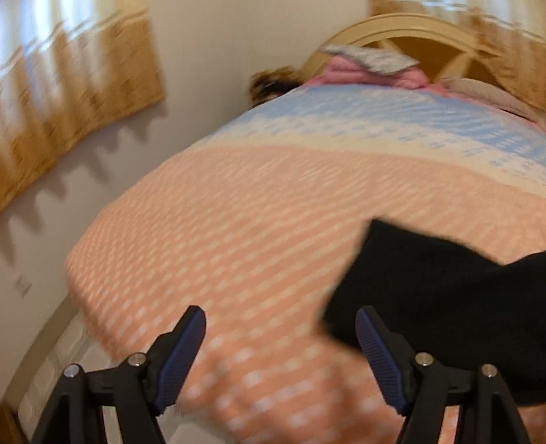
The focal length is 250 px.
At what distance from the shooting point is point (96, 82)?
783 millimetres

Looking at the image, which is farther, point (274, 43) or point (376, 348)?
point (274, 43)

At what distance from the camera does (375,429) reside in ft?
0.333

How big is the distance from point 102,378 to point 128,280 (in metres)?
0.209

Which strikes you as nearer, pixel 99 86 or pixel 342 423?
pixel 342 423

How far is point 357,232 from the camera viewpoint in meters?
0.243

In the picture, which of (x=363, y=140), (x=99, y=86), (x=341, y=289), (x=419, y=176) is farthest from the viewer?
(x=99, y=86)

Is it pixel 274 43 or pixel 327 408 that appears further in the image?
pixel 274 43

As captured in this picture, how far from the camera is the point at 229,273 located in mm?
223

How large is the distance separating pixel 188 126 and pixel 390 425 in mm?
1651

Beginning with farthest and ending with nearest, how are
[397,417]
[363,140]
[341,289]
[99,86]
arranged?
[99,86] → [363,140] → [341,289] → [397,417]

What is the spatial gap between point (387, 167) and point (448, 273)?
23.9cm

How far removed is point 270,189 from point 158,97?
47.39 inches

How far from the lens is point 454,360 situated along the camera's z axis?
0.108 m

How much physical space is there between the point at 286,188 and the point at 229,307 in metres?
0.186

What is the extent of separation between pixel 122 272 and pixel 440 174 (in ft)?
1.517

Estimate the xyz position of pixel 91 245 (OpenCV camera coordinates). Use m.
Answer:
(-0.291, 0.029, 0.320)

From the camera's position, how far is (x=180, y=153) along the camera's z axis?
56.3 cm

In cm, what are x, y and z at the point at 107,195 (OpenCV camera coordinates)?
(-84.1, -15.5, 105.7)

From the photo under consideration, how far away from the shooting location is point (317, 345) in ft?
0.517

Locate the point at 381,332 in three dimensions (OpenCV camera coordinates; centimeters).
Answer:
(4.2, 4.2, 8.2)

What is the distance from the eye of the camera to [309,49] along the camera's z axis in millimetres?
1507

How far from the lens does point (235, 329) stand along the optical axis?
0.174m
